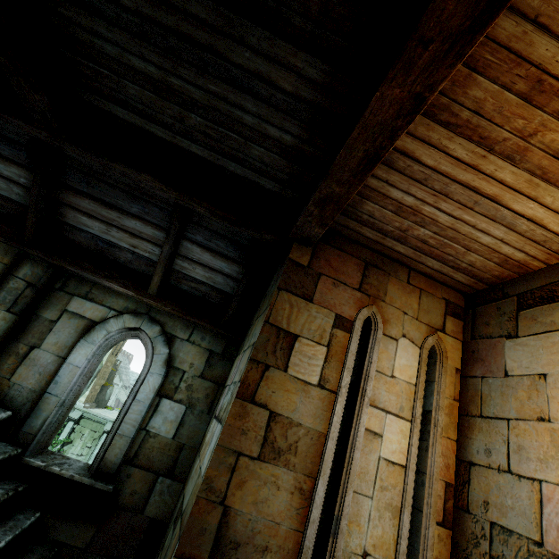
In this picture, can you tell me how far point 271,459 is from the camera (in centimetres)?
273

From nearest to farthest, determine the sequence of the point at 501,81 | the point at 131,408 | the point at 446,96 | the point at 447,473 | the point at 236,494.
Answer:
the point at 501,81, the point at 446,96, the point at 236,494, the point at 447,473, the point at 131,408

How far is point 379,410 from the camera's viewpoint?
319 centimetres

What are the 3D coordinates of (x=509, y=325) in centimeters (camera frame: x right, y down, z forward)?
(264, 52, 329)

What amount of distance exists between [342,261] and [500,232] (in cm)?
169

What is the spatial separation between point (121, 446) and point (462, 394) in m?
4.46

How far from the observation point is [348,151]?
2337 mm

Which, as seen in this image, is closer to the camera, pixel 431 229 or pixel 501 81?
pixel 501 81

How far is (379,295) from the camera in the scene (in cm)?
374

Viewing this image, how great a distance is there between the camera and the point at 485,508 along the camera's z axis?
9.00 ft

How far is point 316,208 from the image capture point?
3044 millimetres

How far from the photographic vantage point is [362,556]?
266cm

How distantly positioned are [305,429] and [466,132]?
3.02 metres

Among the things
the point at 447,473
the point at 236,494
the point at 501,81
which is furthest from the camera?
the point at 447,473

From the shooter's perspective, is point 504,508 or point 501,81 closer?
point 501,81

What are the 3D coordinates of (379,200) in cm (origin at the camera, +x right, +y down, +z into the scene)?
(110, -87, 315)

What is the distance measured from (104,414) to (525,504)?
122ft

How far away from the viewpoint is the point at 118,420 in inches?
158

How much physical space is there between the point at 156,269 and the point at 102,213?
1090 mm

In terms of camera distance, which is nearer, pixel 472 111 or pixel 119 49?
pixel 472 111

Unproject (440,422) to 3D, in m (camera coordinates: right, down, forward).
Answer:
(1.84, 1.64, 3.28)

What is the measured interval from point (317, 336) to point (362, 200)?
1626 millimetres

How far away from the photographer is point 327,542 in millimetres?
2649
